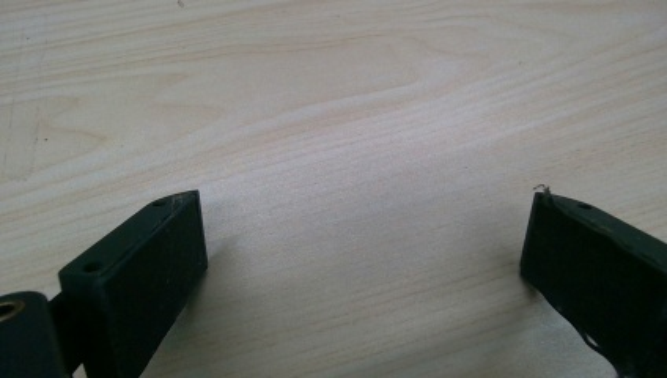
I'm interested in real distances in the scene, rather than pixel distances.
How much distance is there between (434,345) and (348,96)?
0.289ft

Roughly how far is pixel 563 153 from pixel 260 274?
10.9 centimetres

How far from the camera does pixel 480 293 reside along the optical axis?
9.7 cm

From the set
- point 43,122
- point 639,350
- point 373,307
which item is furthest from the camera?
point 43,122

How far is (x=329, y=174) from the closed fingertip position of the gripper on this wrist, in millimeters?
17

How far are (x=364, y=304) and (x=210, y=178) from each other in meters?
0.064

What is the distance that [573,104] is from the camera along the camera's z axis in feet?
0.415

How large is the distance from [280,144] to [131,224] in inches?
2.34

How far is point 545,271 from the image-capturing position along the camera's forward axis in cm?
8.2

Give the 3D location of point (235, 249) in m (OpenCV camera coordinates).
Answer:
(-0.030, 0.018, 0.104)

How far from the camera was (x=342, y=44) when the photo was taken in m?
0.141

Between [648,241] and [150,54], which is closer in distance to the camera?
[648,241]

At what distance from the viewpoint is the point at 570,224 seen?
0.073 meters

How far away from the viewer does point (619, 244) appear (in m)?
0.064

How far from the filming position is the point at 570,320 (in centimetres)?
7.5

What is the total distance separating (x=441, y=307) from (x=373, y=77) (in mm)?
86

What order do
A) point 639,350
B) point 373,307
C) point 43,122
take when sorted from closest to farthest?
point 639,350 < point 373,307 < point 43,122

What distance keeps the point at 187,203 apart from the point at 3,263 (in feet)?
0.234

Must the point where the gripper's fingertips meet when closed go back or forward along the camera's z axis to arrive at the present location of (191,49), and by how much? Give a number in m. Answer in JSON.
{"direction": "forward", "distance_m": 0.027}

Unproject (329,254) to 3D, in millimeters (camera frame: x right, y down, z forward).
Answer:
(-1, 19, 103)

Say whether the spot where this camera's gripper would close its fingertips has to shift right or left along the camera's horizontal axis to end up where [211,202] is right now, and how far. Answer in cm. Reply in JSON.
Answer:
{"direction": "left", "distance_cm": 4.9}

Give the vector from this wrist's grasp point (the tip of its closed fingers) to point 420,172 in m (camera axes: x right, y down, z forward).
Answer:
(0.020, -0.013, 0.001)

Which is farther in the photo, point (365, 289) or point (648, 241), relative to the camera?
point (365, 289)

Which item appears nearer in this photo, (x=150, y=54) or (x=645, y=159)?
(x=645, y=159)

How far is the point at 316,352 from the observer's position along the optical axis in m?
0.091

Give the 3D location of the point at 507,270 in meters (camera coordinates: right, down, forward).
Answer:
(0.051, 0.024, 0.100)

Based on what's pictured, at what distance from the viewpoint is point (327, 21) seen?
0.147 metres
